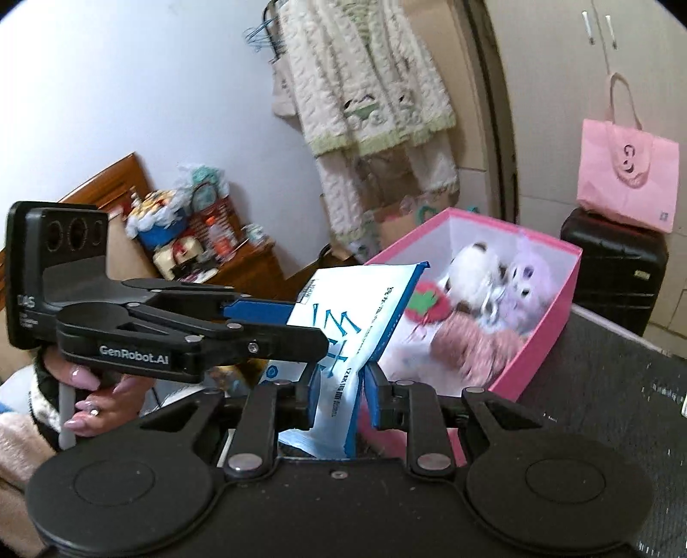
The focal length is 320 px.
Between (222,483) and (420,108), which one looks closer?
(222,483)

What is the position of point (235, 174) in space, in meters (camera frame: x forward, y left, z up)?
(1.365, 0.480, 0.575)

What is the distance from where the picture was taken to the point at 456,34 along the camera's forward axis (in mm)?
804

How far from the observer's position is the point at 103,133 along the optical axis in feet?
3.07

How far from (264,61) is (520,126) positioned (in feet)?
3.80

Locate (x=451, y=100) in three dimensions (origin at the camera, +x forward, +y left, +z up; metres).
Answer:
(1.014, -0.443, 0.763)

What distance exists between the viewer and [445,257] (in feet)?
1.51

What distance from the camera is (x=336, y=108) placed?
0.84m

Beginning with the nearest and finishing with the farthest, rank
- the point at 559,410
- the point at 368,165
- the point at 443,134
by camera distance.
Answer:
the point at 559,410 < the point at 443,134 < the point at 368,165

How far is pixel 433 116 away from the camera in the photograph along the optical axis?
967mm

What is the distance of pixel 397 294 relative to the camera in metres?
0.16

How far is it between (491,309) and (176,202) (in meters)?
1.15

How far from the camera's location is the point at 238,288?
3.870 ft

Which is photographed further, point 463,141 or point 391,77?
point 463,141

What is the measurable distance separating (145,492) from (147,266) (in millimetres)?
1324

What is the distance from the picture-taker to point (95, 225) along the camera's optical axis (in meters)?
0.17

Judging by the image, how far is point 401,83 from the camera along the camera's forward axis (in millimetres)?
911

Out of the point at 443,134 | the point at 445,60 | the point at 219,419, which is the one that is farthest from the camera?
the point at 443,134

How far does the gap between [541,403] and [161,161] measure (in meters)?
1.49

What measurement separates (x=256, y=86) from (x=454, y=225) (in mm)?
1314

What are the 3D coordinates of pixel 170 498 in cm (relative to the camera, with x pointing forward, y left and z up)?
(4.1, 2.8, -3.4)

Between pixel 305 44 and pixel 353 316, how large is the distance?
0.95 metres

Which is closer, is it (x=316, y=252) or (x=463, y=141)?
(x=463, y=141)
